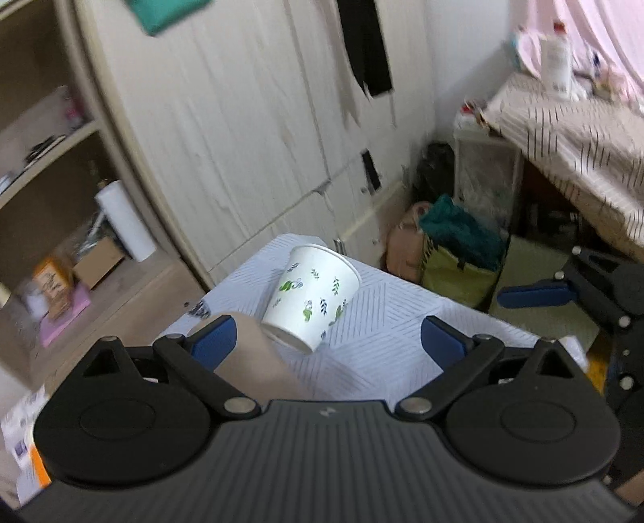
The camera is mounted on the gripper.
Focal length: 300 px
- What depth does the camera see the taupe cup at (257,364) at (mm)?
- roughly 189 millimetres
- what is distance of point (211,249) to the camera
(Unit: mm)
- roughly 561 millimetres
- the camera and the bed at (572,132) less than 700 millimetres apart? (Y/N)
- Y
